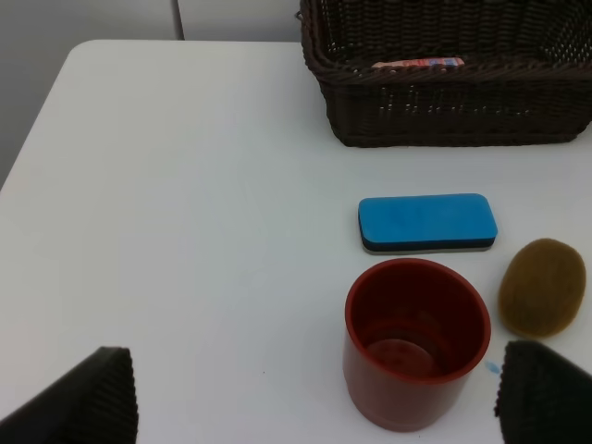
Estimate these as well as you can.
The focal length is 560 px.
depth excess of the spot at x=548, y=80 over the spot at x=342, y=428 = 9.2 centimetres
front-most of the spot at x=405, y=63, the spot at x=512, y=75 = The spot at x=512, y=75
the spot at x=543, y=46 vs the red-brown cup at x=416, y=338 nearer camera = The red-brown cup at x=416, y=338
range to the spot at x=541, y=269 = 40.4 centimetres
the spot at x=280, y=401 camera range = 38.6 centimetres
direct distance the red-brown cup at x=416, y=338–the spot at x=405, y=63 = 32.6 centimetres
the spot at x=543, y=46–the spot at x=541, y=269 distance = 32.4 centimetres
